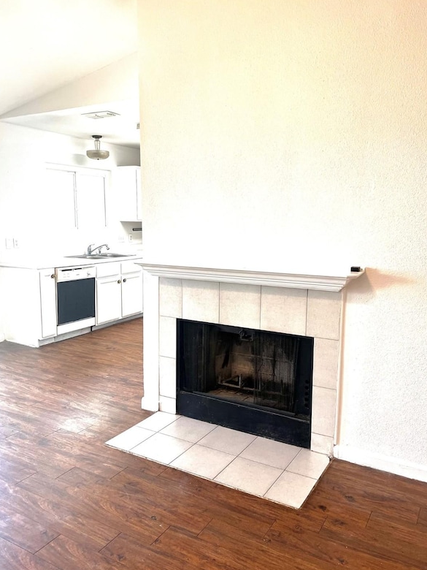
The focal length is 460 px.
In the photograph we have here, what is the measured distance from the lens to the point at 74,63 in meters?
3.75

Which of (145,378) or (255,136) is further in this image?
(145,378)

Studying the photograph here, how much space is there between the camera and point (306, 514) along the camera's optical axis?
209 centimetres

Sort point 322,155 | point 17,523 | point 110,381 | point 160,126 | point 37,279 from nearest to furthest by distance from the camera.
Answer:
point 17,523 < point 322,155 < point 160,126 < point 110,381 < point 37,279

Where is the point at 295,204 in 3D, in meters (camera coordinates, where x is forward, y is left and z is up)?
(2.58, -0.45, 0.44)

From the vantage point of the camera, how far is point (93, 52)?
11.9ft

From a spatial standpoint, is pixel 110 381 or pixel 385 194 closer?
pixel 385 194

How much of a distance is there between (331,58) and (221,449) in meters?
2.19

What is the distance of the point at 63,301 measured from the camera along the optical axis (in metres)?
4.79

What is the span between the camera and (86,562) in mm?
1790

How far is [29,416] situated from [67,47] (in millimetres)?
2700

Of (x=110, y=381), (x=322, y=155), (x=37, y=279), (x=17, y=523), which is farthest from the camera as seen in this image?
(x=37, y=279)

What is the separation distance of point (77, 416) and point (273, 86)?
94.3 inches

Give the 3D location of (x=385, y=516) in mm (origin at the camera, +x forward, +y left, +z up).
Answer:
(2092, -782, -1049)

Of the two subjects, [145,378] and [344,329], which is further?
[145,378]

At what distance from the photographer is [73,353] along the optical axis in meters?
4.48

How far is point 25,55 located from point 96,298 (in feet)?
8.28

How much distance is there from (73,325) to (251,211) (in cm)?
297

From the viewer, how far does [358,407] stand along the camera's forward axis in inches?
100.0

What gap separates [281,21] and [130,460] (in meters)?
2.51

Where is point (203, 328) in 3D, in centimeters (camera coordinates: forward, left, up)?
(305, 7, -29)

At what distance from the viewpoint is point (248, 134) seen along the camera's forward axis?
267 cm

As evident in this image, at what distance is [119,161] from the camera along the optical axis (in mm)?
6250
